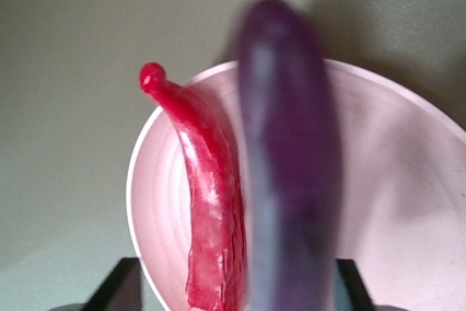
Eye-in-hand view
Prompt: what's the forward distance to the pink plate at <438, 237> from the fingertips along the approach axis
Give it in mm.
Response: Around 28 millimetres.

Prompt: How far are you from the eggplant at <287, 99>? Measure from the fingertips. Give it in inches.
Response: Around 2.8 inches.

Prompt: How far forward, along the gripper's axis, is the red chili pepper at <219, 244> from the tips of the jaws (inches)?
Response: Around 2.0 inches.

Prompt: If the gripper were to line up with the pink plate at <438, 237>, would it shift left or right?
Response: Right.

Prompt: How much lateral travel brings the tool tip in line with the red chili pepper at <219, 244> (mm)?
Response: 13 millimetres to the left.

